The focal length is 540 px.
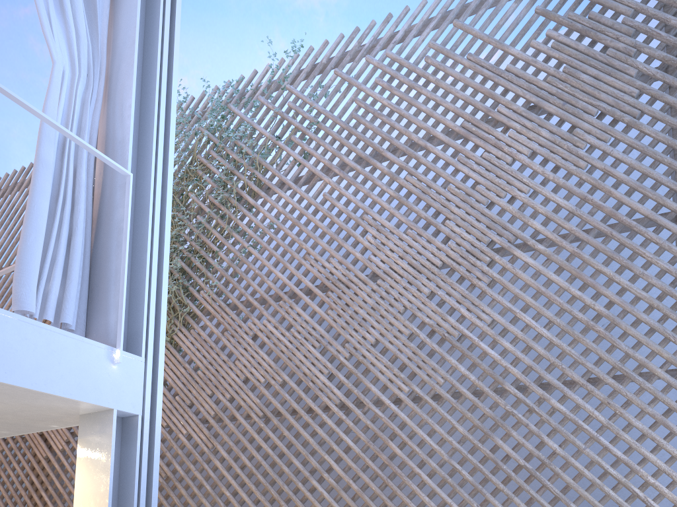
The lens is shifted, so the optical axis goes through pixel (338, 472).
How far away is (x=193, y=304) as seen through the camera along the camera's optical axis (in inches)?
148

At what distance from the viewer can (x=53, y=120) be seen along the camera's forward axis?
1.30 metres

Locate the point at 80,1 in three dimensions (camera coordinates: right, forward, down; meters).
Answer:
(-0.73, 1.54, -1.33)

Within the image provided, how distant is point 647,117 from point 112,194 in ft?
12.3

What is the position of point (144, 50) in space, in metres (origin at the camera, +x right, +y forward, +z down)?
(-0.60, 1.67, -1.30)

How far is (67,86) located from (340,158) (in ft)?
7.17

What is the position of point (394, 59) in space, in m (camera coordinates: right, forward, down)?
(0.34, 3.29, -2.49)

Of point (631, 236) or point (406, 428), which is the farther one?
point (406, 428)

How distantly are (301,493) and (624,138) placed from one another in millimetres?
3263

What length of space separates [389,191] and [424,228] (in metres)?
0.32

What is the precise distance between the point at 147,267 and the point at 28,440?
3.34 m

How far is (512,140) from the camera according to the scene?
2.92 metres

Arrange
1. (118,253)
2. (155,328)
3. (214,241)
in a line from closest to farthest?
(118,253) → (155,328) → (214,241)

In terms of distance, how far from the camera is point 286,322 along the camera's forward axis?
5048 millimetres

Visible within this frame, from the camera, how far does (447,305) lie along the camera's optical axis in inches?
167

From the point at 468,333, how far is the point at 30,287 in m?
2.14

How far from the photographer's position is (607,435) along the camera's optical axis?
3.55 meters

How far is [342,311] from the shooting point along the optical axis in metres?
3.24

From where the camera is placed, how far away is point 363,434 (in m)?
3.09

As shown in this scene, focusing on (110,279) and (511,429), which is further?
(511,429)

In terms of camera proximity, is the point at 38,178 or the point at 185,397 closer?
the point at 38,178

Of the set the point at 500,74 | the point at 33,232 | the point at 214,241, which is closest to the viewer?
the point at 33,232

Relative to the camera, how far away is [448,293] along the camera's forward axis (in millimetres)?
2979
